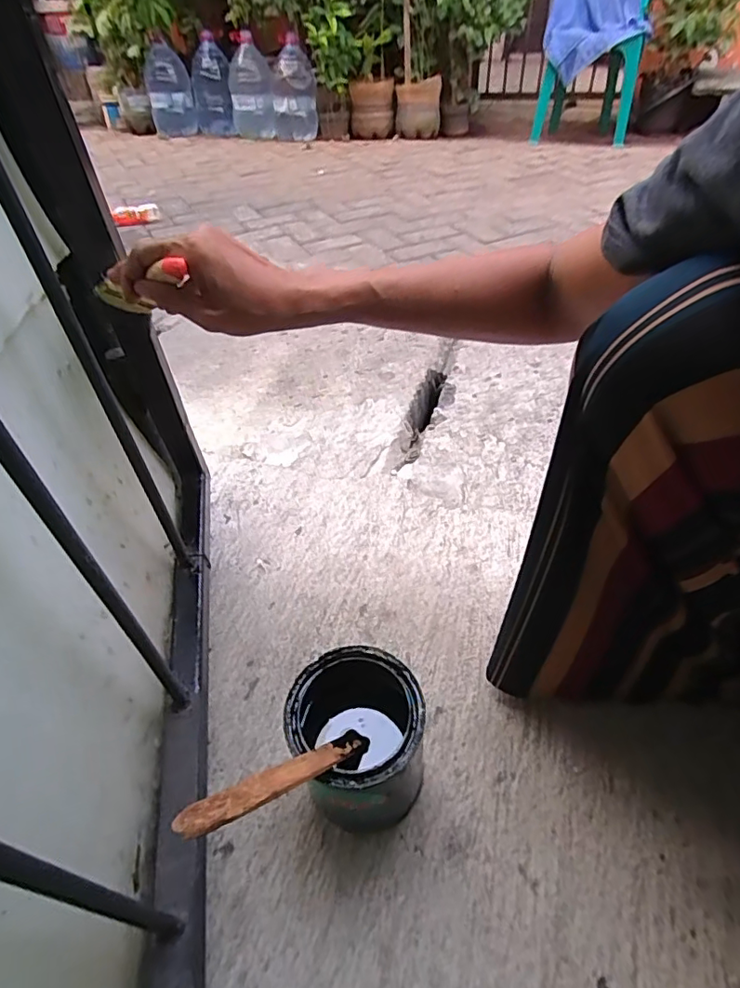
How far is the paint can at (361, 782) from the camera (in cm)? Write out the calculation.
Opposite edges: (353, 646), (353, 832)
Real span ≈ 15.5 cm
Span in the image = 832 − 646 = 186 px
Focal length ≈ 520 px
Depth = focal length × real span ÷ span in the image = 520 × 15.5 ÷ 186 = 43.3 cm
